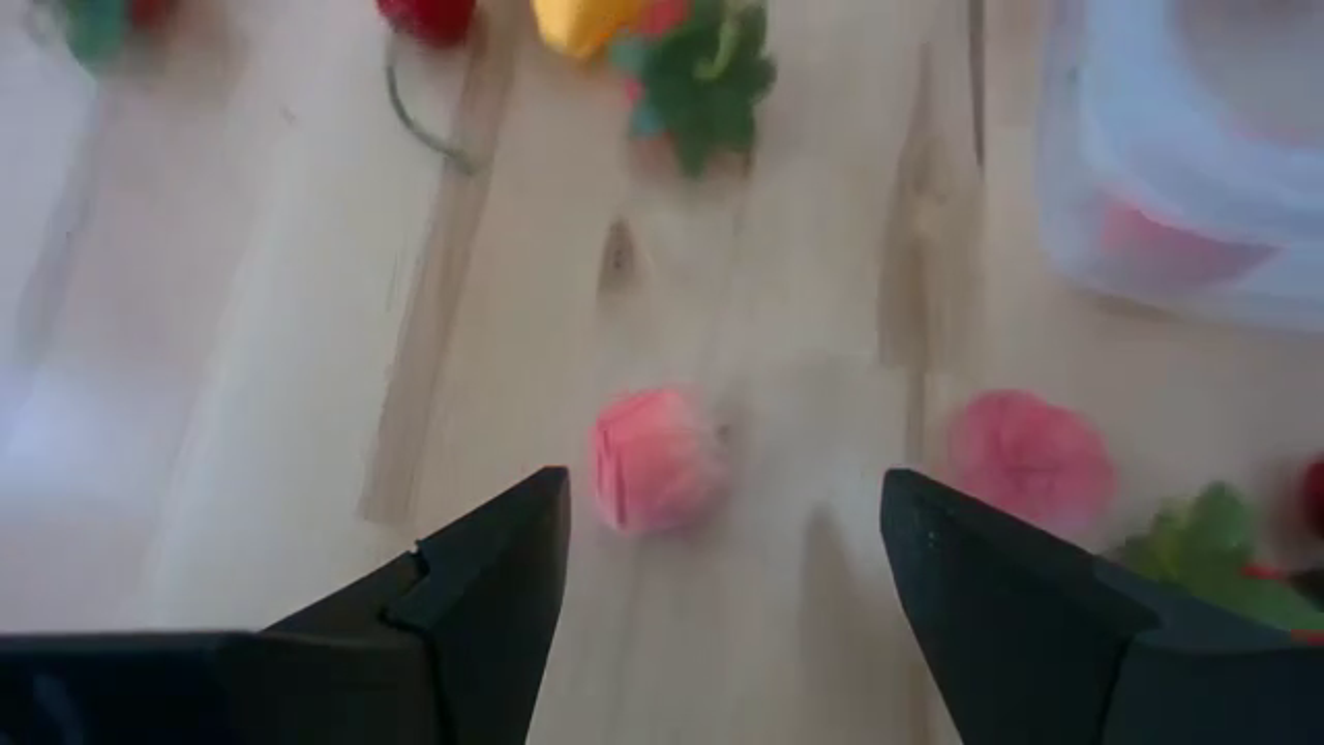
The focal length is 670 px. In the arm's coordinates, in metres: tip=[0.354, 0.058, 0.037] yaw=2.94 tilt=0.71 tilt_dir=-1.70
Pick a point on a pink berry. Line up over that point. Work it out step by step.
Pink berry: pixel (660, 460)
Going straight down, the gripper lands at: (726, 526)
Offset right in the picture ≈ -0.012 m
Offset up in the picture ≈ 0.009 m
Picture right, in the arm's axes = (cos(yaw), sin(yaw)) = (cos(2.94), sin(2.94)) = (-0.980, 0.200)
Picture up, in the arm's axes = (-sin(yaw), cos(yaw)) = (-0.200, -0.980)
Move = offset right × picture right + offset up × picture up = -0.012 × (-0.980, 0.200) + 0.009 × (-0.200, -0.980) = (0.010, -0.011) m
New position = tip + move = (0.354, 0.058) + (0.010, -0.011) = (0.364, 0.047) m
Length of the move = √(0.010² + (-0.011)²) = 0.015 m
Lined up before the move (within 0.02 m)? 0.015 < 0.02, so yes
